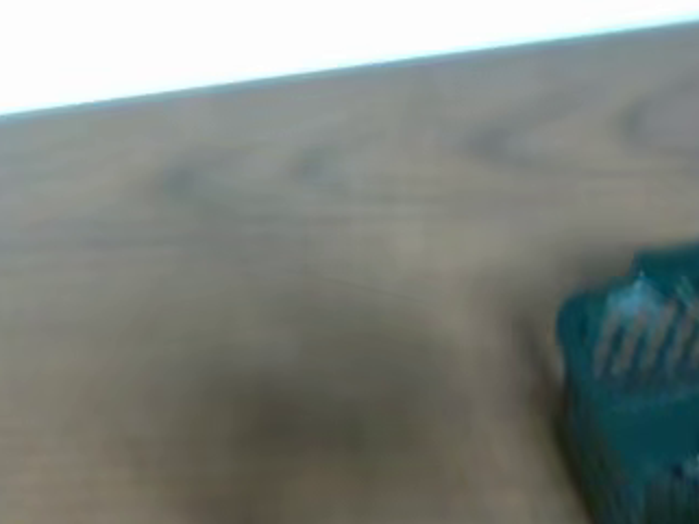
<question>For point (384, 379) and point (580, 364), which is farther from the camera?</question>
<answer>My answer is point (384, 379).</answer>
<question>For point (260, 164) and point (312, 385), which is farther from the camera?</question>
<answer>My answer is point (260, 164).</answer>
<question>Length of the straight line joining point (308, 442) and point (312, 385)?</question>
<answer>That's roughly 1.2 inches.</answer>
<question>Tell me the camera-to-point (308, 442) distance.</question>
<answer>13.1 inches or so.</answer>
